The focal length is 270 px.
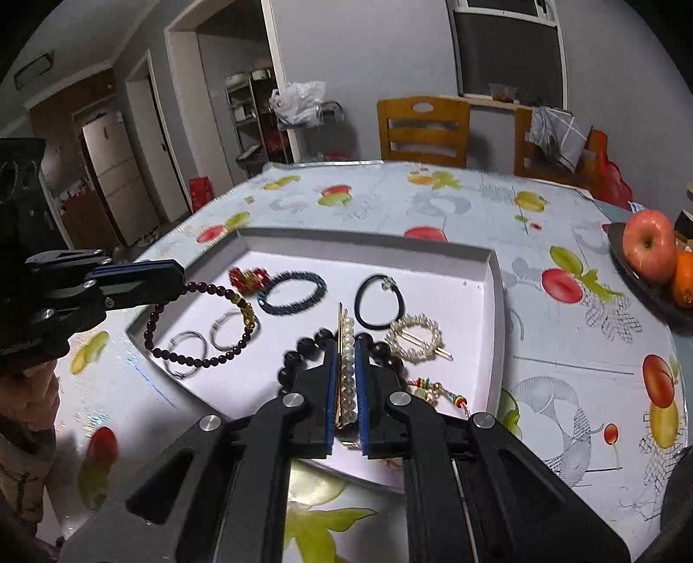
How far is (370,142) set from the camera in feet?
4.069

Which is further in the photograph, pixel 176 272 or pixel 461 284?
pixel 461 284

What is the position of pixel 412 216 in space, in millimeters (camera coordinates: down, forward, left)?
(-92, 346, -93)

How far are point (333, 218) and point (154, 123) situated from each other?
3473 mm

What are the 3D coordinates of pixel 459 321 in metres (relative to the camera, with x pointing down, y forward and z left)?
(0.029, 0.197, -0.092)

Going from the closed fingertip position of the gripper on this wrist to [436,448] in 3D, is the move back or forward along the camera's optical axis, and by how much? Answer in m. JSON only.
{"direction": "back", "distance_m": 0.072}

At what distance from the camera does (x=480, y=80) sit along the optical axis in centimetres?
83.7

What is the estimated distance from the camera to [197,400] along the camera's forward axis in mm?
174

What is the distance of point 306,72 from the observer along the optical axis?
1088 mm

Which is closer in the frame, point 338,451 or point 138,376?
point 338,451

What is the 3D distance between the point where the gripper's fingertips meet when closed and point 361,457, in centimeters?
6.5

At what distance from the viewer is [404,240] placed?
236 millimetres

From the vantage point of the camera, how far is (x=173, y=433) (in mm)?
150

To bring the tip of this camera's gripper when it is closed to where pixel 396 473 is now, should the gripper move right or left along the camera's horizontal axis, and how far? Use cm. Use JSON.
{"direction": "right", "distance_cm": 2.9}

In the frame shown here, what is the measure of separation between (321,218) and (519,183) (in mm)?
383

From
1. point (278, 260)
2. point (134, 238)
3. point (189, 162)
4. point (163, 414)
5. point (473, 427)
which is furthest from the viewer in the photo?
point (134, 238)

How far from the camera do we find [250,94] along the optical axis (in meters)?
1.913

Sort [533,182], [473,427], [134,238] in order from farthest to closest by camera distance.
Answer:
[134,238] > [533,182] > [473,427]

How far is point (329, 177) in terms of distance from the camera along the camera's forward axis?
52.1 cm

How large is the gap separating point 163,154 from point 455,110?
3292 mm

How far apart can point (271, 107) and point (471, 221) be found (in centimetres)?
121.9

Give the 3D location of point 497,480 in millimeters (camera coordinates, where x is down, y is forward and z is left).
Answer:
(47, 43, -37)

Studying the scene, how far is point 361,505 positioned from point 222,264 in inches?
11.48

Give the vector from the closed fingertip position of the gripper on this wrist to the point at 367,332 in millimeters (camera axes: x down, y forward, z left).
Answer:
(1, 76, -18)

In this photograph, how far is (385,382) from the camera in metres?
0.092

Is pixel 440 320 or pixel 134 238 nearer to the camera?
pixel 440 320

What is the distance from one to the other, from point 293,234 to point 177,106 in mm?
2415
